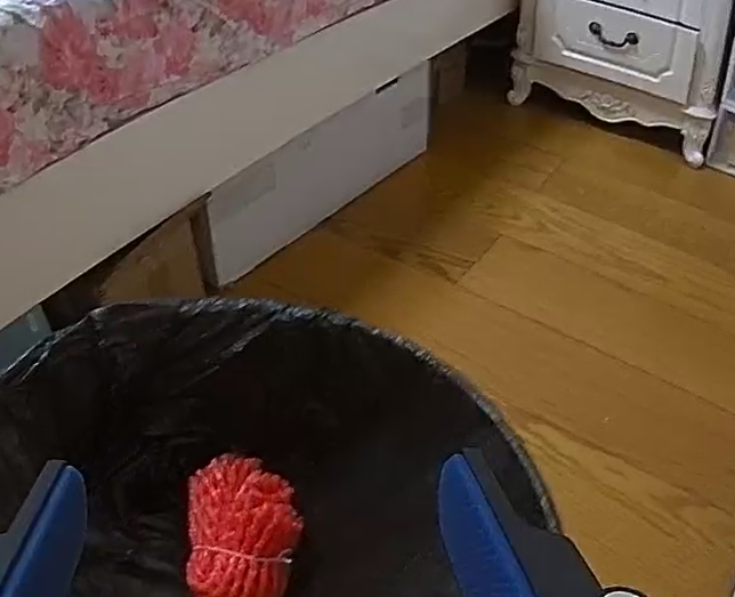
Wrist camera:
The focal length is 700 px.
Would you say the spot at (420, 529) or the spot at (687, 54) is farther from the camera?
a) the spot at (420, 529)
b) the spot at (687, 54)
b)
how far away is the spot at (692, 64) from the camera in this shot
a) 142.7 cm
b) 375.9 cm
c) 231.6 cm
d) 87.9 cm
a)
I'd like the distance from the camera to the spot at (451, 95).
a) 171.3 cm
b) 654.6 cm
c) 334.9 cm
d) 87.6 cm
a)
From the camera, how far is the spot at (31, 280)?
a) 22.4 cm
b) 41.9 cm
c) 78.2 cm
c)
